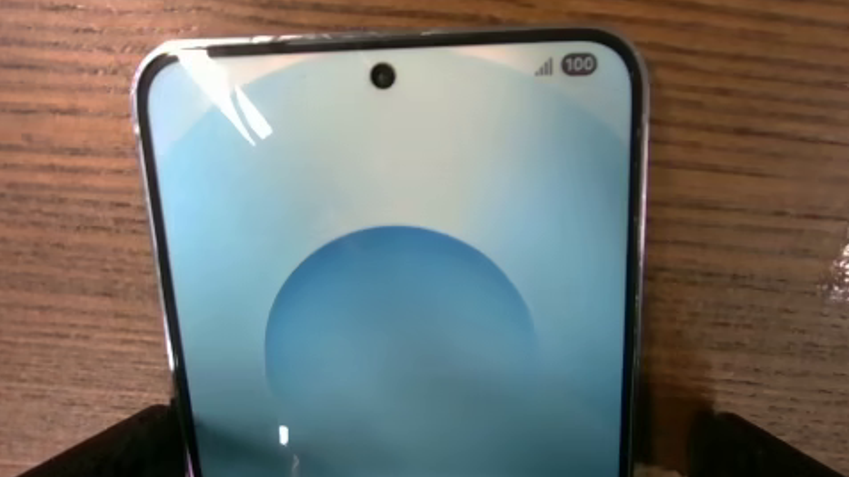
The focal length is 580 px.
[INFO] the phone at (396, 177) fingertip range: 4 cm
